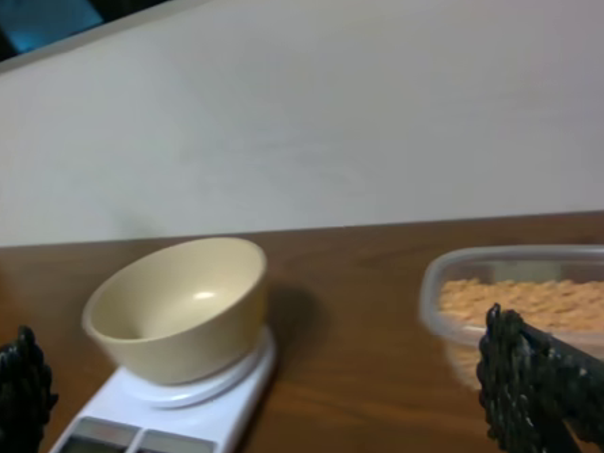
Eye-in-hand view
**Check whether the width of the bowl at x=173, y=316 is under 5.6 centimeters.**
No.

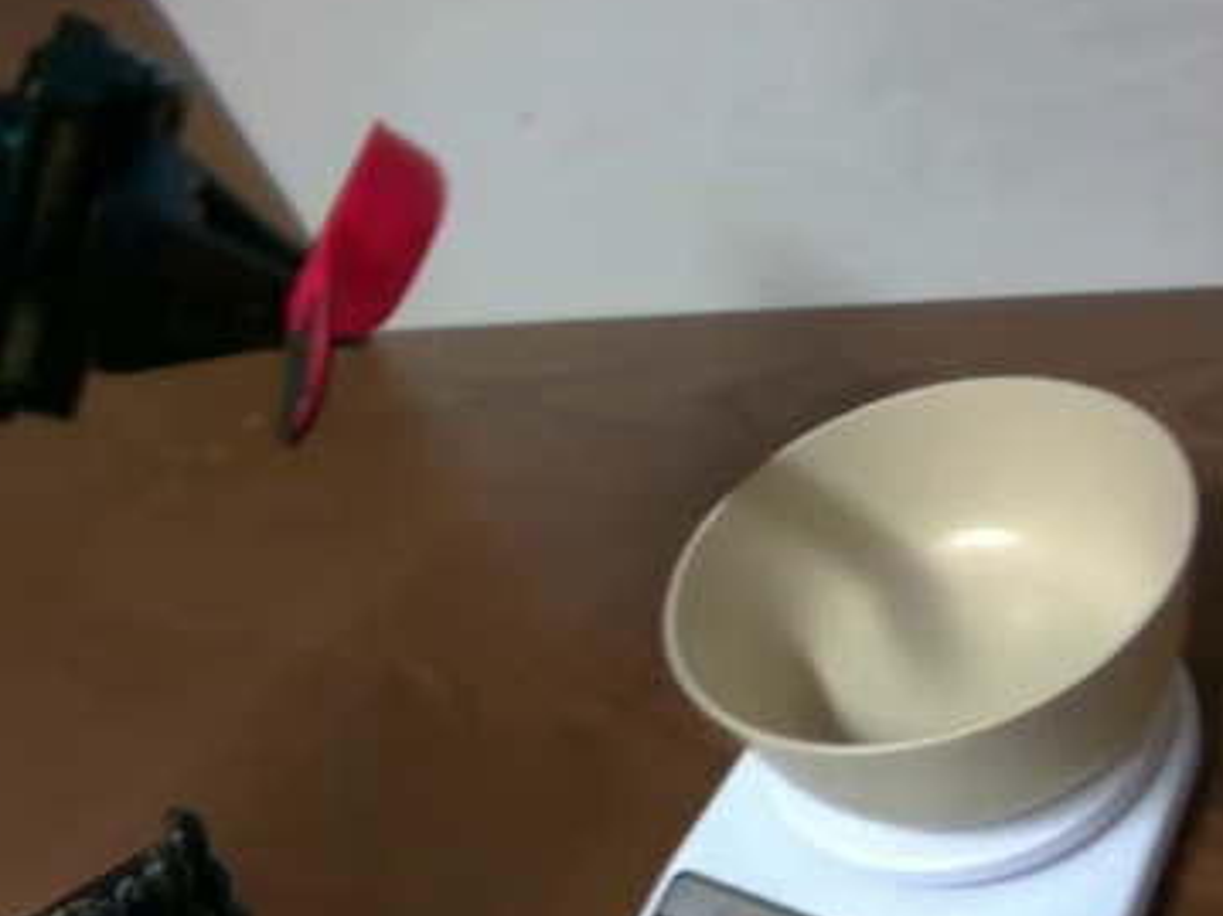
**Check whether the width of the red scoop is under 1 centimeter.**
No.

